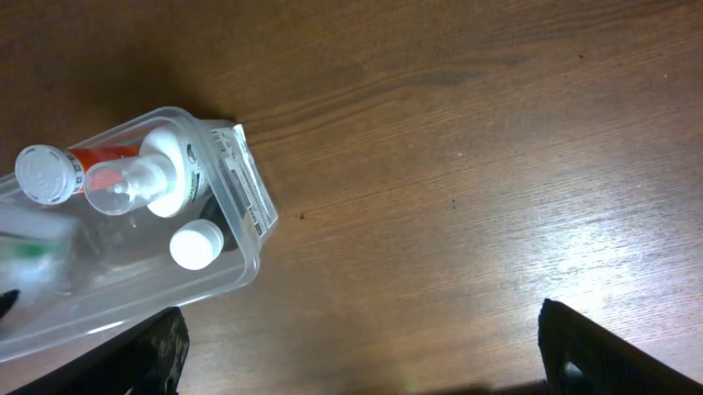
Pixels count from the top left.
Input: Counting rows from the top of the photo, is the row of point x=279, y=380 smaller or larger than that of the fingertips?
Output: Larger
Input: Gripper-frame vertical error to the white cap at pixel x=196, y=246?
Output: 55 mm down
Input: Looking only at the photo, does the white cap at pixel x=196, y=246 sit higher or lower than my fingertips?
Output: Higher
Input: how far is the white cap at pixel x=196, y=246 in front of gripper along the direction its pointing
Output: 125 mm
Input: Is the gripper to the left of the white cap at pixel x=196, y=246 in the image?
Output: Nope
